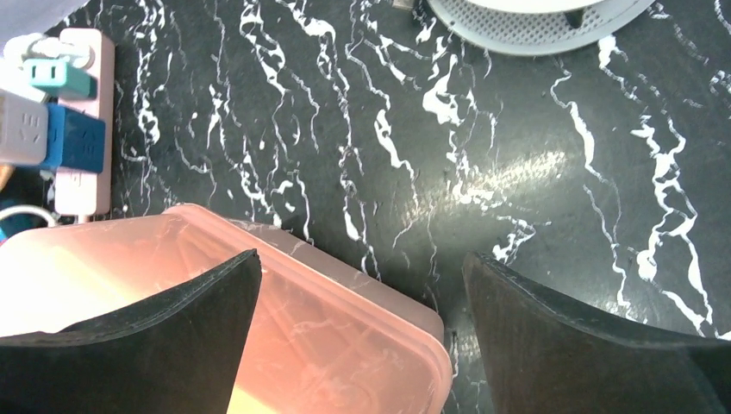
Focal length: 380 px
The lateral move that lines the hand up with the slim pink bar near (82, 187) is 30.2 centimeters left.
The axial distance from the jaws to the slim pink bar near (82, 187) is 19.8 centimeters.
